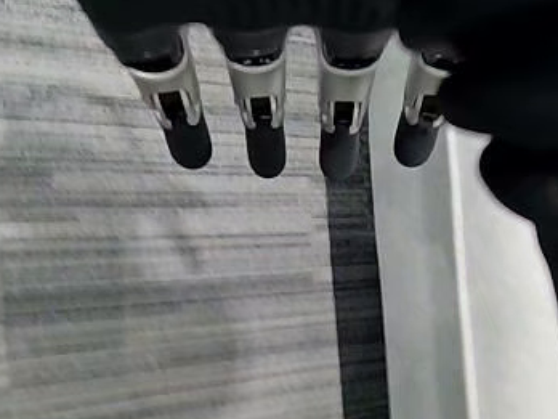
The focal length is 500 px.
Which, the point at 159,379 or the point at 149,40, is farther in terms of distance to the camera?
the point at 159,379

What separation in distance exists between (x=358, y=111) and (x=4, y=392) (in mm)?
525

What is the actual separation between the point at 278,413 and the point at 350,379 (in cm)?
10.9

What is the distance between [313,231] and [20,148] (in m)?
0.339

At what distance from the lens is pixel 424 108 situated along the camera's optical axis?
0.468 feet

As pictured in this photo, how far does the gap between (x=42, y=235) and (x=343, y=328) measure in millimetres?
371

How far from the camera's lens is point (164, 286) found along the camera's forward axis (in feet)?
1.950

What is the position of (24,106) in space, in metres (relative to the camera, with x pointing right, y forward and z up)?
(-0.265, 0.586, 0.103)

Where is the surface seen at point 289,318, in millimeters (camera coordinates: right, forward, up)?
(13, 635, -141)

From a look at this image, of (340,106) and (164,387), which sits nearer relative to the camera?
(340,106)

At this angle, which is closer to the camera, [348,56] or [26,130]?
[348,56]

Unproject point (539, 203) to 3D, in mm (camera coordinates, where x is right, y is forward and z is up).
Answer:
(39, 72, 1)

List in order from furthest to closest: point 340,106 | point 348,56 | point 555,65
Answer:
point 340,106 > point 348,56 > point 555,65

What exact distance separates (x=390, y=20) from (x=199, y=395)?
0.573 metres

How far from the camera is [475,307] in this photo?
13.24 inches

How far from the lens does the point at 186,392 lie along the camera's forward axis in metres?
0.580

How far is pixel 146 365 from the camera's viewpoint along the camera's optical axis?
0.573 m

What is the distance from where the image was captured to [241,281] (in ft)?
2.047

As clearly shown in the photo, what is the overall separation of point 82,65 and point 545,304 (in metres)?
0.536

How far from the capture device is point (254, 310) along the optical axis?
0.622 meters

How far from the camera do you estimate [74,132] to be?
1.957 feet

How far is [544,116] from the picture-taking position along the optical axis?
0.202 feet

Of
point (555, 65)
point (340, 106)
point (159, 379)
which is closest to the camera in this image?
point (555, 65)
